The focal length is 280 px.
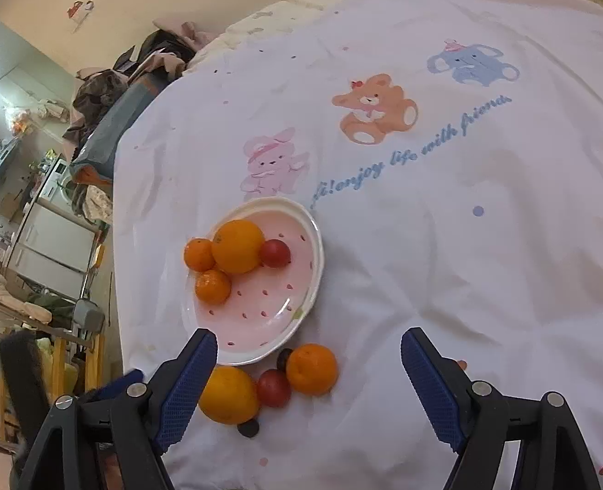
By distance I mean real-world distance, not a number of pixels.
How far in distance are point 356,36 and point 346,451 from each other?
0.62m

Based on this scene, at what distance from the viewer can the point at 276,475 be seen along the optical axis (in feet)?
0.63

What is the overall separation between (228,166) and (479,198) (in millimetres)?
363

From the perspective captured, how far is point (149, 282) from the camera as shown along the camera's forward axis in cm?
39.5

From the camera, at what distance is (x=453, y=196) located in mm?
229

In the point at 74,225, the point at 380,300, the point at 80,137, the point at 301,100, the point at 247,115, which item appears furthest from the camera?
the point at 74,225

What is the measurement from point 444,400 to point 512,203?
7.91 inches

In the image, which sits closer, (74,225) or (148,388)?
(148,388)

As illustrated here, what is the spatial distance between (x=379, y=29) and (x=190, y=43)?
1.02 meters

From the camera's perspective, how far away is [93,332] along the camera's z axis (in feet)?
4.85

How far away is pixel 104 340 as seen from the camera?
3.939 ft

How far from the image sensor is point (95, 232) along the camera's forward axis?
227.9cm

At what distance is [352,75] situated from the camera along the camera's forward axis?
1.257ft

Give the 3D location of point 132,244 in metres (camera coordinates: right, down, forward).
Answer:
(-0.307, -0.004, 0.452)

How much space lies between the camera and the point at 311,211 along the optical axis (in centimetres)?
31.1

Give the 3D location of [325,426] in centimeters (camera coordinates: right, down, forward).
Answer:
(1.9, 15.0, 20.0)

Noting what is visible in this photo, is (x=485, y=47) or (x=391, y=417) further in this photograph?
(x=485, y=47)
